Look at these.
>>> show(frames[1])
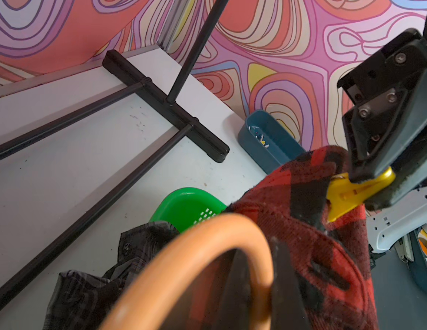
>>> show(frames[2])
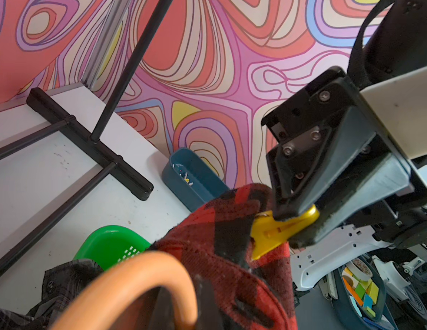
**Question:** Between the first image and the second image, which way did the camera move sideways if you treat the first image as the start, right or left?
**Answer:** Right.

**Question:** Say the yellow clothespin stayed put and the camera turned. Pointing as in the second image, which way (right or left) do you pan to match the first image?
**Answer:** Left.

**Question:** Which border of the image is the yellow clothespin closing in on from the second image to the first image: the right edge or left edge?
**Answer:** Right edge.

